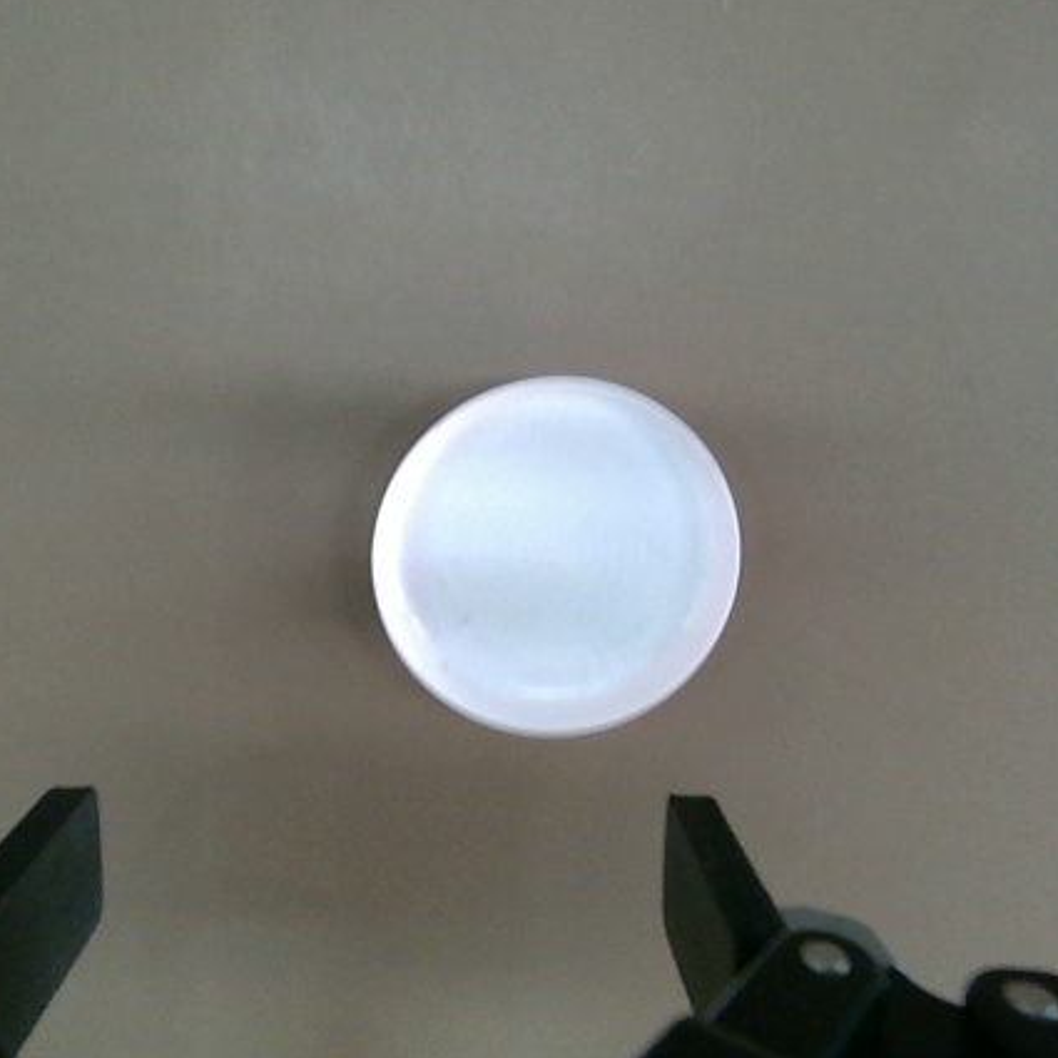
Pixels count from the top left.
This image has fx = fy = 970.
[request] Measure the width of the white plate at (556, 548) from the image.
A) 5.9 cm
B) 18.8 cm
C) 10.5 cm
[reply] B
[request] What's the distance to the white plate at (556, 548) from the camera position?
A) 50.4 cm
B) 25.4 cm
[reply] A
